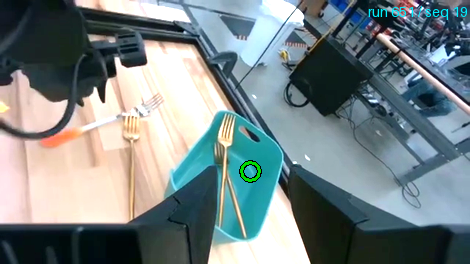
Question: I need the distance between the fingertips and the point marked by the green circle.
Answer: 365 millimetres

